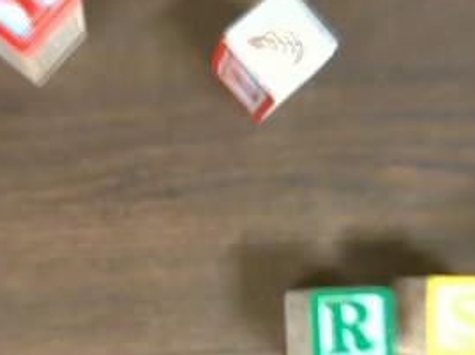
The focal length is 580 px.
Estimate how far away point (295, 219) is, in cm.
23.0
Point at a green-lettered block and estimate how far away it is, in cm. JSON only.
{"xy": [338, 318], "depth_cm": 19.8}
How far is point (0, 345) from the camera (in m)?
0.215
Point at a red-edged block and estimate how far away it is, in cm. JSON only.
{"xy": [20, 0], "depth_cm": 19.3}
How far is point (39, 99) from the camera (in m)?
0.222
